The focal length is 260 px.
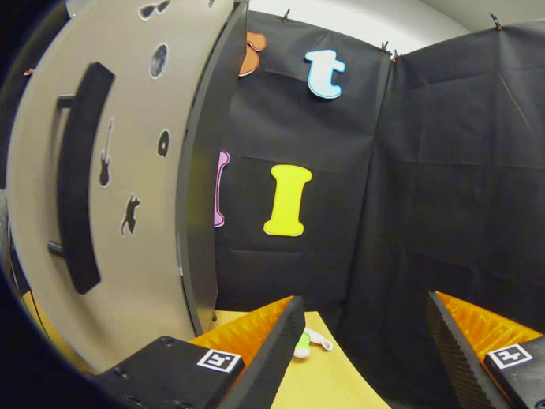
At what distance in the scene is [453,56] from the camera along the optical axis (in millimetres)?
622

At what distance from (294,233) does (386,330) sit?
63.5 centimetres

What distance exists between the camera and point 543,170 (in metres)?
0.361

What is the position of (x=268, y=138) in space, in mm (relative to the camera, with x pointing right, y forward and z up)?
(-23, 909, 270)

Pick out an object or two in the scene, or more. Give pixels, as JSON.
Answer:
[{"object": "cabinet door", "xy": [124, 154]}, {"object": "wooden table", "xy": [330, 399]}]

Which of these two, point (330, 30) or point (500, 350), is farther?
point (330, 30)

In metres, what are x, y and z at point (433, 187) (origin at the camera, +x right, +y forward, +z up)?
(0.546, 0.735, 0.061)

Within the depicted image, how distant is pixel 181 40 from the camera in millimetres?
259

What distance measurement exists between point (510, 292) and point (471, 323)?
2.269 feet

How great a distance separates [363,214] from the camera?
1054mm

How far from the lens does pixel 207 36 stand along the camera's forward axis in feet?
1.093

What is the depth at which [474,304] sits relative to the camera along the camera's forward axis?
1.780ft

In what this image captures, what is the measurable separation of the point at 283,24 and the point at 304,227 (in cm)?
101.4

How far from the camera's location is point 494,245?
50.6 cm

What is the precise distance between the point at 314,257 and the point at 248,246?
0.290 metres

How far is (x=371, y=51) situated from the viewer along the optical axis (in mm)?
968

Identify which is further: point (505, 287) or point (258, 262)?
point (258, 262)

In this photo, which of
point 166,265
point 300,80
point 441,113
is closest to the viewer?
point 166,265
